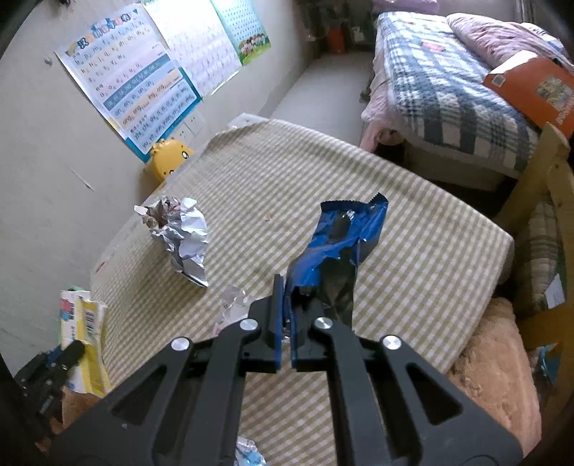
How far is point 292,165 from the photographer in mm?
302

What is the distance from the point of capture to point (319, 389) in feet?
0.495

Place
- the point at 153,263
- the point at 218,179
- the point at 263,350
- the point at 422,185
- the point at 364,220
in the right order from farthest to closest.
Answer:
1. the point at 218,179
2. the point at 153,263
3. the point at 422,185
4. the point at 364,220
5. the point at 263,350

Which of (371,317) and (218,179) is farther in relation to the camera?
(218,179)

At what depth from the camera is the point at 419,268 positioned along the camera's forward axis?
17.7 centimetres

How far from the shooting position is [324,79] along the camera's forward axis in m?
1.360

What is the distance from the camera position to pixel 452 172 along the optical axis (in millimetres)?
276

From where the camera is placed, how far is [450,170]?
27.6 centimetres

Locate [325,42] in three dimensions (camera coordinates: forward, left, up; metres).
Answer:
(1.551, -0.381, 1.755)

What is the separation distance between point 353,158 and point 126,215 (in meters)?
0.722

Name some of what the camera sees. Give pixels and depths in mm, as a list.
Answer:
- crinkled blue foil snack wrapper [341,236]: 145 mm

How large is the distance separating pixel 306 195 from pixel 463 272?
0.198 meters

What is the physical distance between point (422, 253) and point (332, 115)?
43.65 inches

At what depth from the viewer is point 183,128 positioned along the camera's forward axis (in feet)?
2.496

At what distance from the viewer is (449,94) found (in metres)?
0.211

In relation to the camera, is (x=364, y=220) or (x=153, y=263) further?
(x=153, y=263)

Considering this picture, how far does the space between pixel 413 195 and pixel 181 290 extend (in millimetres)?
302

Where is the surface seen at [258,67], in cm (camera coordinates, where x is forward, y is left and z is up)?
(107.4, 16.0, 94.5)
